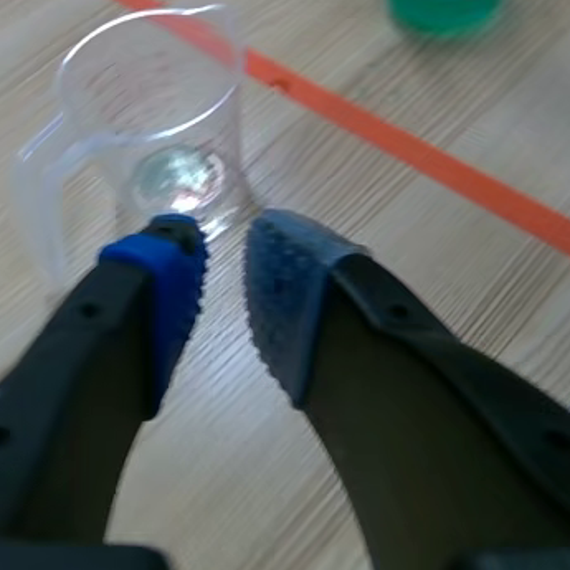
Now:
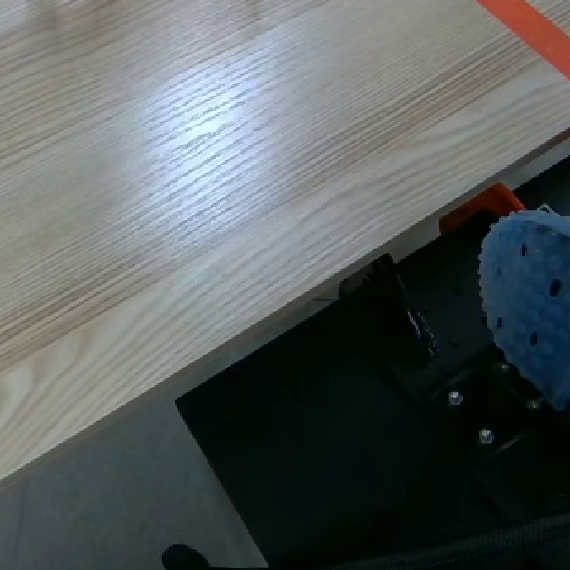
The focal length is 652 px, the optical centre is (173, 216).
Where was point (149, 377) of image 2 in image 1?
out of view
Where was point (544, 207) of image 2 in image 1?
out of view
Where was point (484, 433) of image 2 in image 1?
out of view
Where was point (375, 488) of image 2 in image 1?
out of view
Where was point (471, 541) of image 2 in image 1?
out of view
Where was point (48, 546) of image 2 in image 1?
out of view
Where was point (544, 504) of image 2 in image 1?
out of view
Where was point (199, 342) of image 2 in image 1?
out of view
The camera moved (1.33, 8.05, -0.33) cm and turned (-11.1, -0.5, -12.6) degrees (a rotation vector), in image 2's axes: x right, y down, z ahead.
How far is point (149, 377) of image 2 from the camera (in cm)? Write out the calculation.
In image 1: out of view, so can't triangulate
Estimated depth ≈ 25.5 cm
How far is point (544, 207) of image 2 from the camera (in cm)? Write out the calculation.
In image 1: out of view, so can't triangulate
Estimated depth ≈ 49.7 cm
